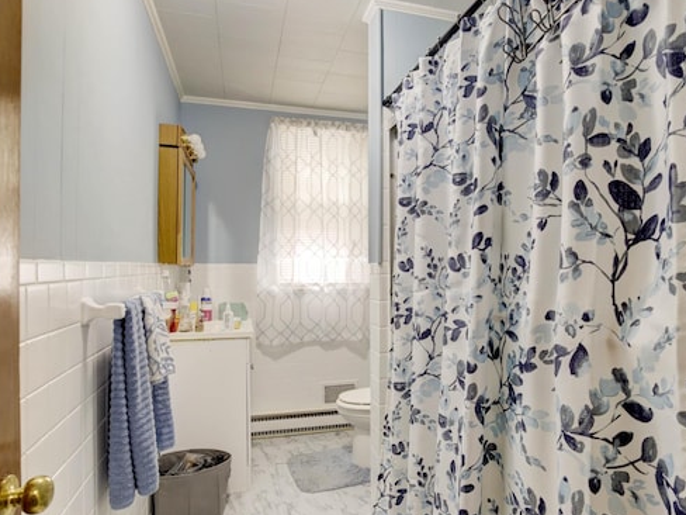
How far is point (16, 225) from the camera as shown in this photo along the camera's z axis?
72cm

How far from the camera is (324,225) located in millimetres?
3504

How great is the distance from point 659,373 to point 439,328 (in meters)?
0.76

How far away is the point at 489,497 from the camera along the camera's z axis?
111 centimetres

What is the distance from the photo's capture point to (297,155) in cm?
351

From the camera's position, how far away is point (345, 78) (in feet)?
9.77

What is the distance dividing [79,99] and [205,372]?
5.22ft

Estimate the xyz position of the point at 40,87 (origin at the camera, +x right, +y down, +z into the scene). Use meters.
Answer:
(-0.66, -0.37, 1.06)

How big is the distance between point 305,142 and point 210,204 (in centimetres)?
86

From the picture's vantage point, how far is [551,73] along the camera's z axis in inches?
35.5

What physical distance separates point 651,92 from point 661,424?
1.81 feet

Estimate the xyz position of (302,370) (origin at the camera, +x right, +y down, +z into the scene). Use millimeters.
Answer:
(-302, 883, 3542)

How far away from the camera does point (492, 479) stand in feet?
3.66

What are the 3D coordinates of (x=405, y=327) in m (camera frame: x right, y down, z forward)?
(0.22, 0.25, 1.57)

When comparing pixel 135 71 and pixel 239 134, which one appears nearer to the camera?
pixel 135 71

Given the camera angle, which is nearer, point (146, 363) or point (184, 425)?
point (146, 363)

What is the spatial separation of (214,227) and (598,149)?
121 inches

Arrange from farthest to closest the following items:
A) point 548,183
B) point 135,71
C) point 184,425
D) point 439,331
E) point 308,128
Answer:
1. point 308,128
2. point 184,425
3. point 135,71
4. point 439,331
5. point 548,183

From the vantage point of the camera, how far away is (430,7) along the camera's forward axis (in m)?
2.14

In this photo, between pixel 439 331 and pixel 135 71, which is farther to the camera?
pixel 135 71

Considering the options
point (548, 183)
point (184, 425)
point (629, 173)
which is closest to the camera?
point (629, 173)

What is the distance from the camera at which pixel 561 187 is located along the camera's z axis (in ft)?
2.89

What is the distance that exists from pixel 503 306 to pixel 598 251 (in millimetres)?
381
